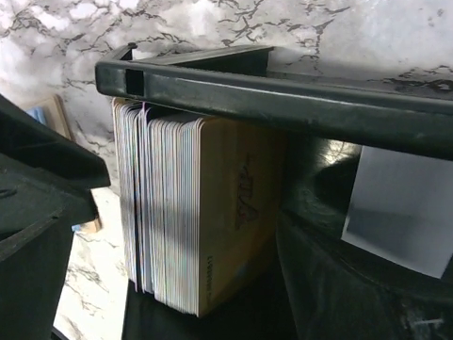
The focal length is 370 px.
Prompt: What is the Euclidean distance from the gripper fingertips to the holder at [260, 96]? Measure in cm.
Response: 7.8 centimeters.

